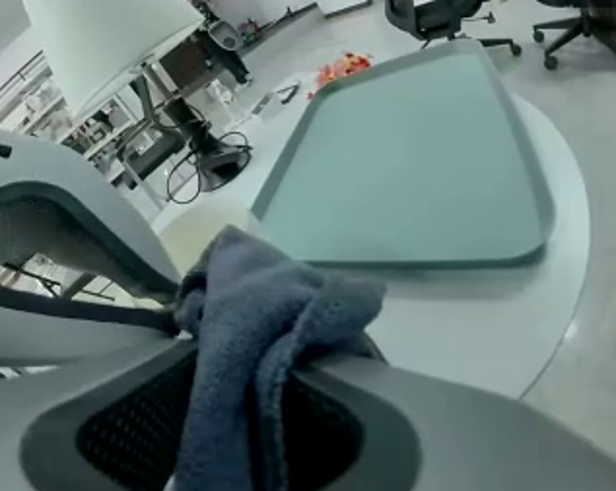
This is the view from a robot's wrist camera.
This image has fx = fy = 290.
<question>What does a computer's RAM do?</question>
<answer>It temporarily stores the data and programs the computer is currently using.</answer>
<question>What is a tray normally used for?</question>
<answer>It is used for carrying or holding items such as food and drinks.</answer>
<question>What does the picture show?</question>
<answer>A gripper holds a cloth near a round white table with a tray and a lamp on it, in a room with office chairs.</answer>
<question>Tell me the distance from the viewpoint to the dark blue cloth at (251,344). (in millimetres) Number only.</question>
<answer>90</answer>
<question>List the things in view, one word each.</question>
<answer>Cloth, tray, table, lamp, chairs, gripper, shelves, floor</answer>
